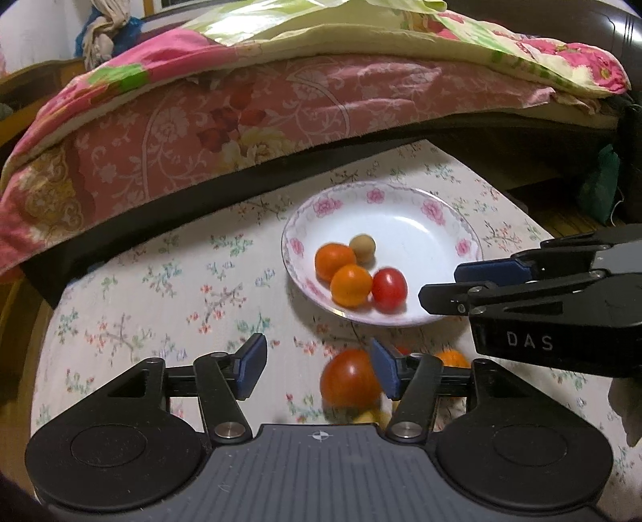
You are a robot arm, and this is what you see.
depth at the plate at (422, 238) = 299 mm
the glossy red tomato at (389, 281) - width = 29 mm
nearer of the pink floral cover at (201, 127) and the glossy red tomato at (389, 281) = The glossy red tomato
